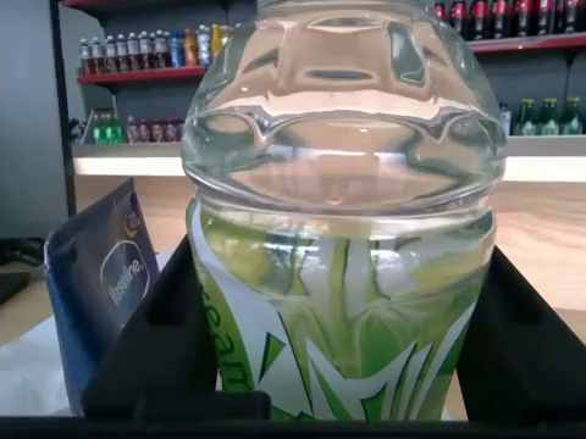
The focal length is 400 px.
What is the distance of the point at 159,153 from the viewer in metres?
0.44

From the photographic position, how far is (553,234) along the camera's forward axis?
381 millimetres

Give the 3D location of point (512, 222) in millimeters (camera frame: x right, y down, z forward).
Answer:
(219, 3, 391)

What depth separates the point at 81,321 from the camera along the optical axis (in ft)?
0.35

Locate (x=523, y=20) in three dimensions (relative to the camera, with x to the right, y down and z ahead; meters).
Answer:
(0.790, -0.686, 1.333)

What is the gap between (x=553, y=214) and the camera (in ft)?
1.23

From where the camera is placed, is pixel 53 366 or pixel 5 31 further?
pixel 5 31

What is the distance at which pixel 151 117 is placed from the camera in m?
1.88

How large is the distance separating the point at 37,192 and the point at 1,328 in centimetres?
16.5

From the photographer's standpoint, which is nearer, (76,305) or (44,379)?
(76,305)

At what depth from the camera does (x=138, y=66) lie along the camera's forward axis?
1.63 m

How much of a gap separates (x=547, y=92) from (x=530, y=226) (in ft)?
4.70

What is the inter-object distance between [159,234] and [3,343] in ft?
0.67

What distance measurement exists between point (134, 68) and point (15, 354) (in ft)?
5.52

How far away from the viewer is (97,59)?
1.65m

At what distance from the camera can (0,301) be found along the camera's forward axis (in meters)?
0.49

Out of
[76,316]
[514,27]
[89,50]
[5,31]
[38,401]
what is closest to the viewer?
[76,316]
